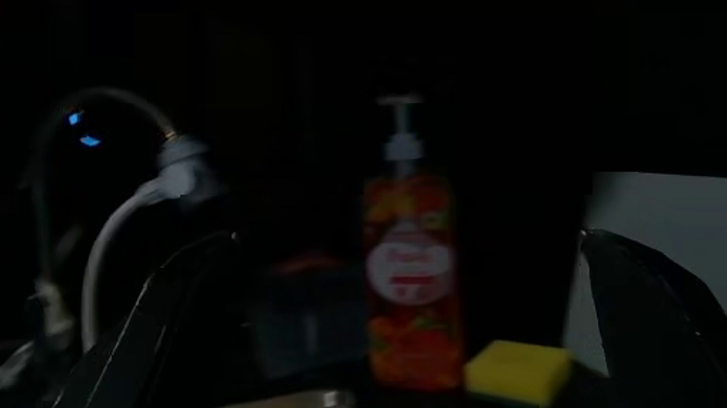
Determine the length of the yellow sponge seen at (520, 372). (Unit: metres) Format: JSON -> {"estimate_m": 0.089}
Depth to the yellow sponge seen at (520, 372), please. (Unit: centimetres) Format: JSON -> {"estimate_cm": 48.6}
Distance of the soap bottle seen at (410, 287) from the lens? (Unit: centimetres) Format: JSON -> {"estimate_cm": 50.2}
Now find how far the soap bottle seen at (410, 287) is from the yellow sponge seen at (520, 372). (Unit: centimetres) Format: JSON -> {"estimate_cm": 11.7}
